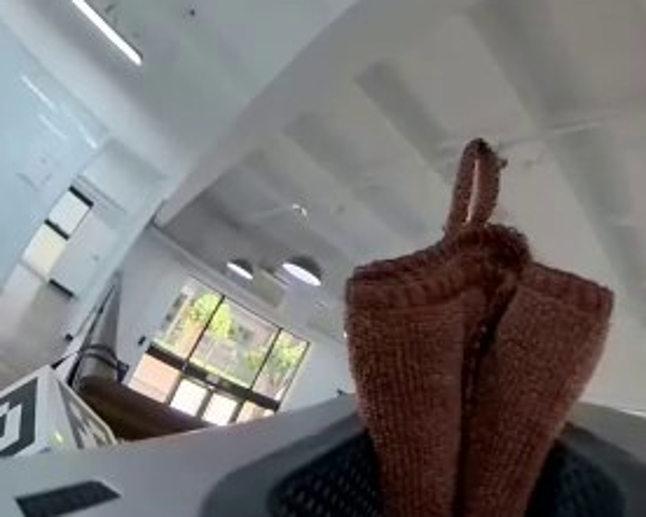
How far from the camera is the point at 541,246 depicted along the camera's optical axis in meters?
4.153

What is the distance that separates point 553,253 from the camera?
4.145 meters

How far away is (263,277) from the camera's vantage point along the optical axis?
9.354 meters

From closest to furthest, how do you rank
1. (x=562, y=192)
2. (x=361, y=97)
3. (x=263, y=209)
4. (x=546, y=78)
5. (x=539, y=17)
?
(x=539, y=17) < (x=546, y=78) < (x=562, y=192) < (x=361, y=97) < (x=263, y=209)

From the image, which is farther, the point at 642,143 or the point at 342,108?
the point at 342,108

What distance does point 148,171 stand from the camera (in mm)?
6611

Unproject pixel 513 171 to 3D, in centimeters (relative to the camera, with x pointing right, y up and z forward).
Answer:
(197.1, 91.2, 327.4)

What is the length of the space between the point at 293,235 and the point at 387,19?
7.132 m

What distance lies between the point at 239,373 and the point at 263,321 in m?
1.466

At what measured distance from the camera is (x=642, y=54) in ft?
4.858

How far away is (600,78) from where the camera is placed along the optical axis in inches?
72.93

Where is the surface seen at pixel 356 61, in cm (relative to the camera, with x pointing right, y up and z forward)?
(9.6, 77.7, 130.0)

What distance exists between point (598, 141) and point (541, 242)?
206.5cm

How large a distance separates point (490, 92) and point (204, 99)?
4.423 m

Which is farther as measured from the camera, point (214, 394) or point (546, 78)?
point (214, 394)

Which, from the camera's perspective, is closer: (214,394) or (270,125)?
(270,125)

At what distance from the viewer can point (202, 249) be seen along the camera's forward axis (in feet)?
29.040

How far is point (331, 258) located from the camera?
8.272 metres

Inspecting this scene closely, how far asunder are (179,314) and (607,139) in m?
9.208

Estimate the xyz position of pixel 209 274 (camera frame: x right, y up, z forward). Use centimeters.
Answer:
(-275.1, -41.1, 901.2)

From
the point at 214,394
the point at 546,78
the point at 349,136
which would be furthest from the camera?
the point at 214,394

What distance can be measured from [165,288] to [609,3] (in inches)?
372.77

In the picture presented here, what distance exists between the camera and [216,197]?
8630 mm
